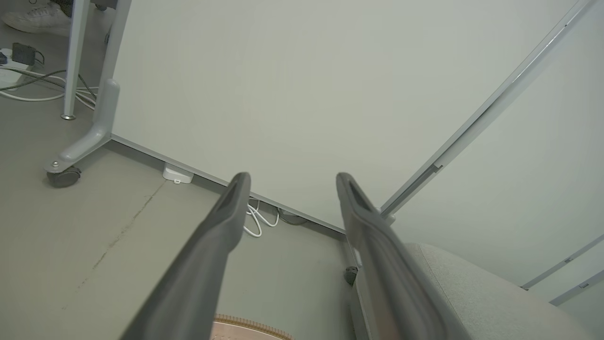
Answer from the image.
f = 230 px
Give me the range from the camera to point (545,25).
586 millimeters
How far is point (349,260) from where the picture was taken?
947 millimeters
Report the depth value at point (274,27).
567 millimeters
